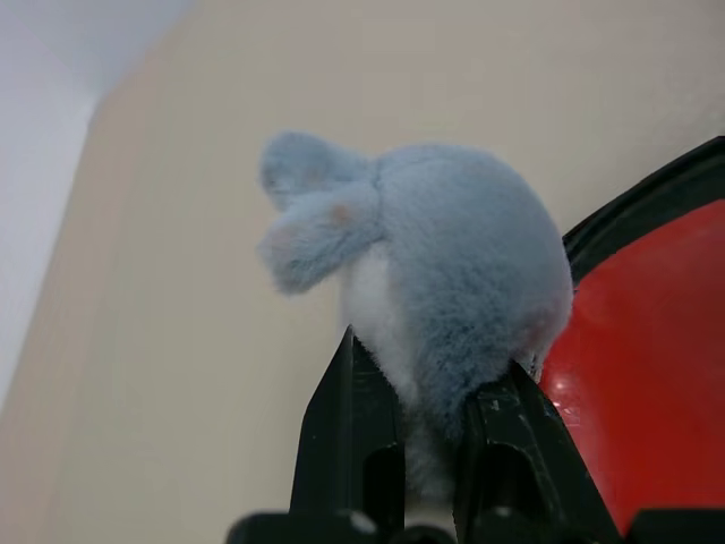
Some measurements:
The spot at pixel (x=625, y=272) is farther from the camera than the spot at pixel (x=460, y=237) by 0.071 m.
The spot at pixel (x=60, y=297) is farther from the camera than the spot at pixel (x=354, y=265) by 0.339 m.
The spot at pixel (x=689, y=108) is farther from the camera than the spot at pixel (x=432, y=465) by 0.080 m.
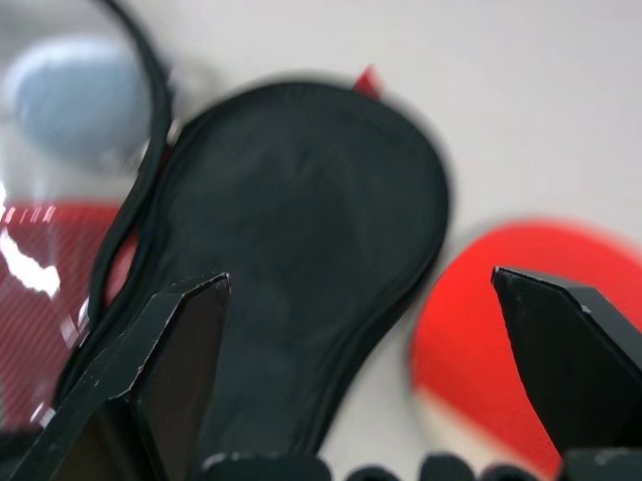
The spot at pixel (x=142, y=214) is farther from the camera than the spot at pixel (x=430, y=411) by 0.032 m.
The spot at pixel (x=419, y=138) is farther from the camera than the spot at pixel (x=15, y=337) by 0.057 m.
